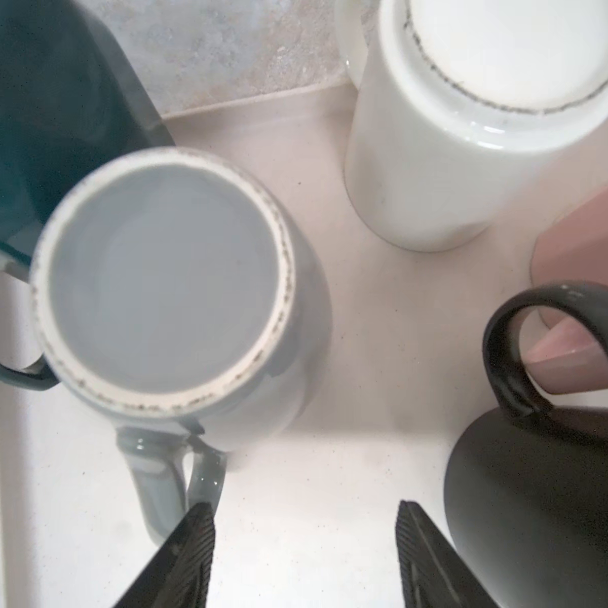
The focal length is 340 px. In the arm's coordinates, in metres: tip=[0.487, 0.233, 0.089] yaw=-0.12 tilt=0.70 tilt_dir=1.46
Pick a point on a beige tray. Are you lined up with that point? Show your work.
Beige tray: pixel (315, 488)
Going straight down, the gripper lands at: (308, 472)
Gap right in the picture ~ 0.004 m
Gap up in the picture ~ -0.007 m
Picture right, in the arm's axes = (cos(yaw), sin(yaw)) = (cos(-0.12), sin(-0.12)) = (0.993, -0.120)
Picture up, in the arm's axes = (-sin(yaw), cos(yaw)) = (0.120, 0.993)
Move = gap right * picture right + gap up * picture up = 0.004 * (0.993, -0.120) + (-0.007) * (0.120, 0.993) = (0.003, -0.007) m
Target = tip + move = (0.487, 0.233) + (0.003, -0.007) = (0.490, 0.226) m
Length of the move = sqrt(0.003**2 + (-0.007)**2) = 0.008 m
Lined up (within 0.02 m)? 0.008 < 0.02, so yes
